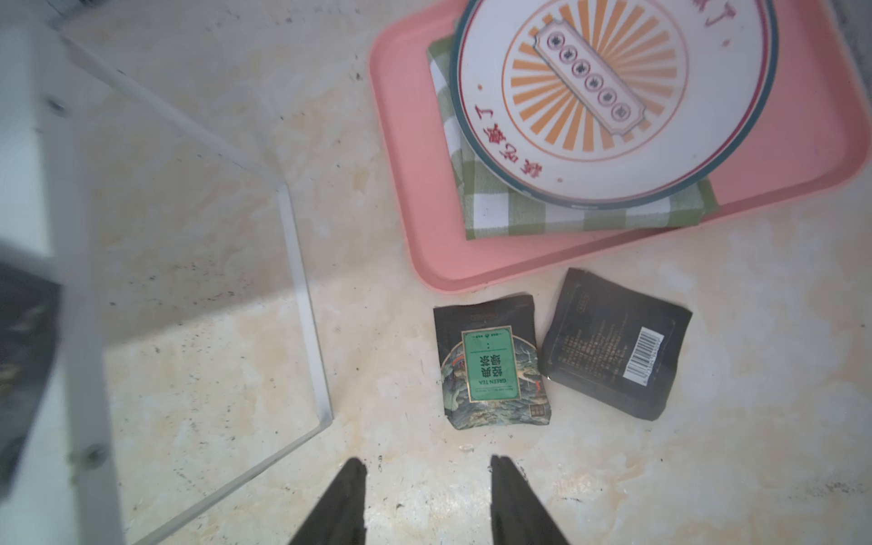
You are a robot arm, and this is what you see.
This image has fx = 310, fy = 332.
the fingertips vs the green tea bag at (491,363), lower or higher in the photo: lower
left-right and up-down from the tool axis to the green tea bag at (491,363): right: 0.044 m, then down: 0.058 m
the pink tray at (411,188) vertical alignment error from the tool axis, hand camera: up: 0.046 m
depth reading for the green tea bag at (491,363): 0.226 m
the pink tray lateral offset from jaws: left: 0.017 m
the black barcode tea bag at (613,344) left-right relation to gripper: right
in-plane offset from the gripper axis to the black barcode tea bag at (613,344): right: 0.127 m, then down: 0.038 m
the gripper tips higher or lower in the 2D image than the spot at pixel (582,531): higher
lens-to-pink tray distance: 0.247 m
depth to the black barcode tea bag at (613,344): 0.213 m
